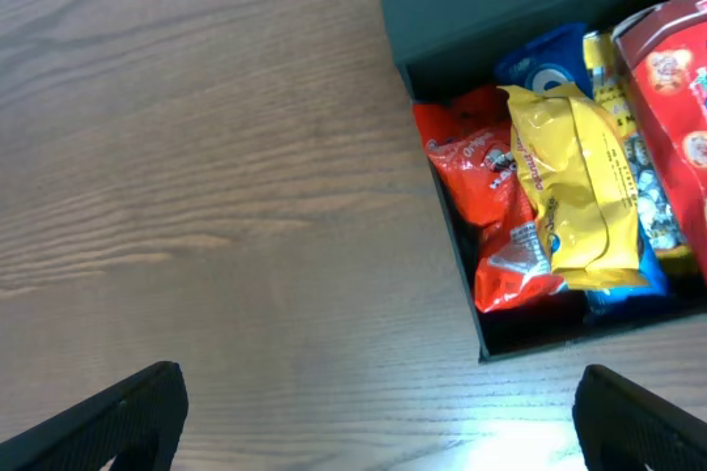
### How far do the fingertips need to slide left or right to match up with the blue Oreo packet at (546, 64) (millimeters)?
I'd say 102 mm right.

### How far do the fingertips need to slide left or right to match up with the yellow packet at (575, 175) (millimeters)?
I'd say 101 mm right.

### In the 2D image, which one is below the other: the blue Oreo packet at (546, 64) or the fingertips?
The fingertips appear below the blue Oreo packet at (546, 64) in the 2D image.

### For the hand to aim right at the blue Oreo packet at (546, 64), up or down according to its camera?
Should be up.

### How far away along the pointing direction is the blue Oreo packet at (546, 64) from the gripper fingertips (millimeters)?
Something like 201 mm.

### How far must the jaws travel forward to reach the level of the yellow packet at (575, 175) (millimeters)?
Roughly 135 mm.

